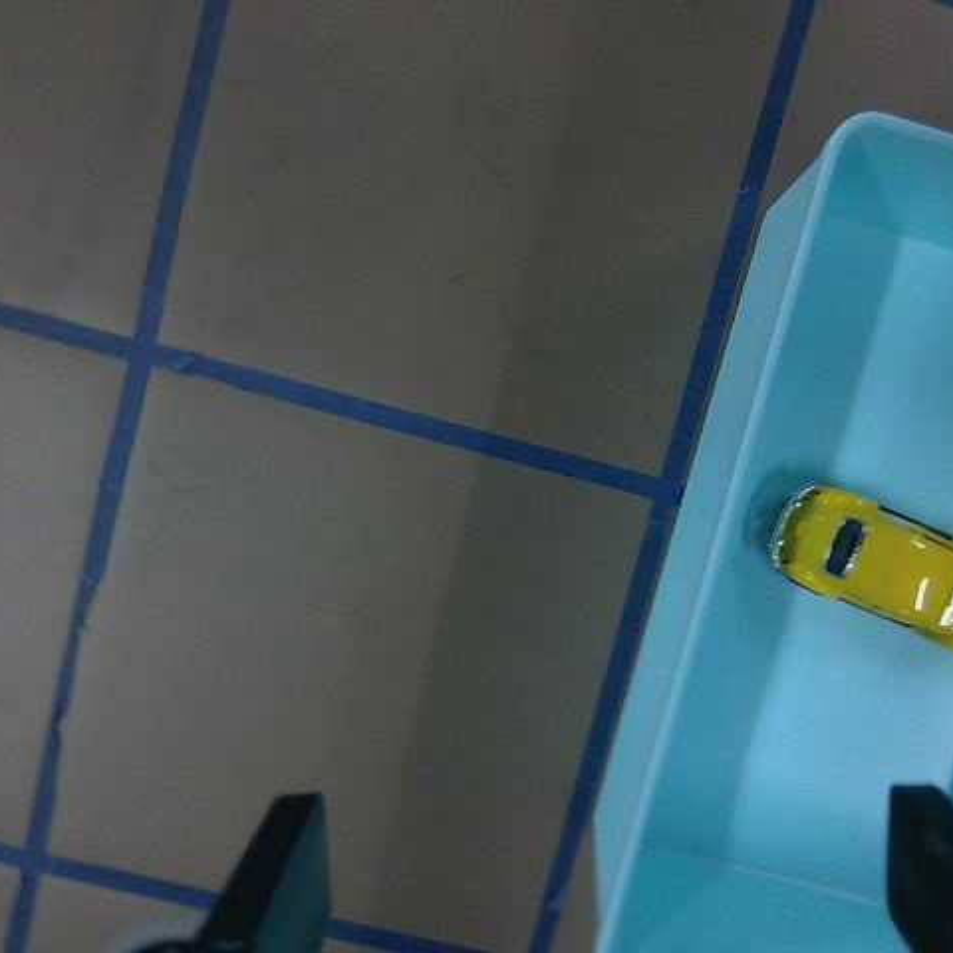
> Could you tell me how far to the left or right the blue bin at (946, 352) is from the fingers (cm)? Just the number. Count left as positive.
-16.8
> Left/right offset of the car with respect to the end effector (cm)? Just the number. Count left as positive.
-11.4
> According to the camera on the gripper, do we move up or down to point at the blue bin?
up
